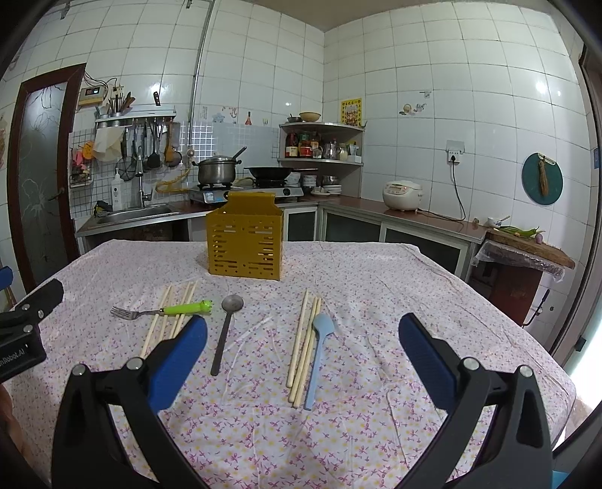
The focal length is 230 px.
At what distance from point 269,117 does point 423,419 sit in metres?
2.150

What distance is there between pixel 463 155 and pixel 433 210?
49.2cm

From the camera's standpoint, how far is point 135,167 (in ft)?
3.951

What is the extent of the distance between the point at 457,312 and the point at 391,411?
0.266 m

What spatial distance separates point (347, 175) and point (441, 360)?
7.116 feet

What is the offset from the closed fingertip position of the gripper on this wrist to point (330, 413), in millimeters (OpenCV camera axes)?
(27, 128, 56)

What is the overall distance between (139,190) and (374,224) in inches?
59.43

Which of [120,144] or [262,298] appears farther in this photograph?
[120,144]

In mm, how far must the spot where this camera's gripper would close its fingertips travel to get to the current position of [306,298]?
276

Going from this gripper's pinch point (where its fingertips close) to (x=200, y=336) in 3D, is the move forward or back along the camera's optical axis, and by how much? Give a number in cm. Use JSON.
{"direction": "back", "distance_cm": 3.1}

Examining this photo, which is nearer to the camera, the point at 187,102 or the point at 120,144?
the point at 120,144

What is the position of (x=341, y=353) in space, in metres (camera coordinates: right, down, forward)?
(0.051, 0.137, 0.273)

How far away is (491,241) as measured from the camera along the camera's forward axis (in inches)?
35.84

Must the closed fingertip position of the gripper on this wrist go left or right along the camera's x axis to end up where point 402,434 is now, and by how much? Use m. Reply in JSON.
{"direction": "right", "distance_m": 0.095}

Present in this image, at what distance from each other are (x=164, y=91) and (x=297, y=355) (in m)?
1.832

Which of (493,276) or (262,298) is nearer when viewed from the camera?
(262,298)

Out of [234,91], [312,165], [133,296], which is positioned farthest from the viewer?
[312,165]

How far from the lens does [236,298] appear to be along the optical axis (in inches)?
14.55

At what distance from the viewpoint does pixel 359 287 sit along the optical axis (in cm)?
44.9

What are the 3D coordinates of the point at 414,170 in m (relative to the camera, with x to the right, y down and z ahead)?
(0.881, -0.599, 1.592)

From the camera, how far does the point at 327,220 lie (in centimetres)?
164.7

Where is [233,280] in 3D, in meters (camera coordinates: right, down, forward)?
(-0.137, 0.066, 0.451)

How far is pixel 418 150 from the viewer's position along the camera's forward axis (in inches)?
59.98

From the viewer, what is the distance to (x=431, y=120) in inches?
53.98

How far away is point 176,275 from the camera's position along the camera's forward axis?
17.29 inches

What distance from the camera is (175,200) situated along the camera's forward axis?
1.484m

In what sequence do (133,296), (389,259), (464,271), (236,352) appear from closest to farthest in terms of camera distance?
1. (236,352)
2. (133,296)
3. (389,259)
4. (464,271)
